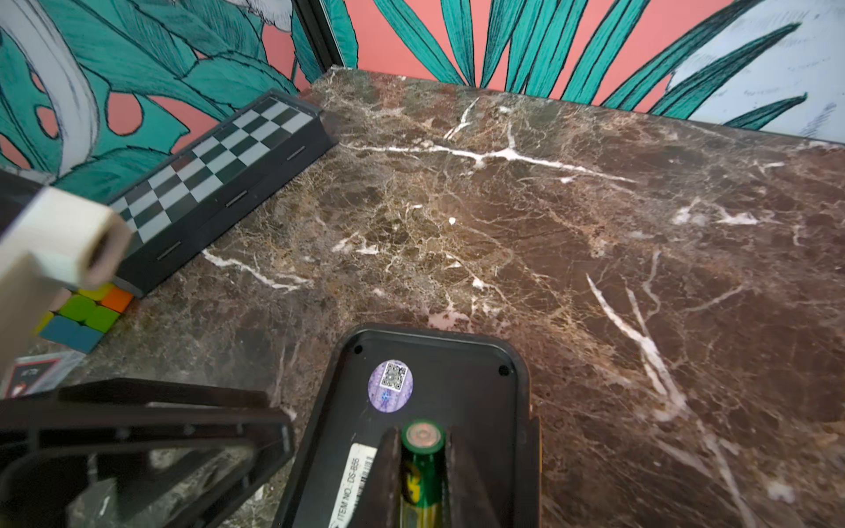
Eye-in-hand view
Query: If the green battery located at (424, 438) and the coloured puzzle cube located at (83, 314) traded places, would the coloured puzzle cube located at (83, 314) then be on the left or right of the green battery located at (424, 438) in the photo?
[A] left
[B] right
Result: [B] right
Query: Towing the coloured puzzle cube located at (83, 314) and the green battery located at (424, 438) away from the lens together, is the coloured puzzle cube located at (83, 314) the trailing one?
[A] yes
[B] no
Result: [B] no
Query: Starting at the coloured puzzle cube located at (83, 314) and applying the offset to the green battery located at (424, 438) twice, on which side of the green battery located at (424, 438) do you land, right or left?
[A] right
[B] left
Result: [A] right
Query: If this were one lens of a stereo pair, which would show the smaller disparity between left and right images: the green battery located at (424, 438) or the coloured puzzle cube located at (83, 314)?
[A] the coloured puzzle cube
[B] the green battery
Result: [A] the coloured puzzle cube
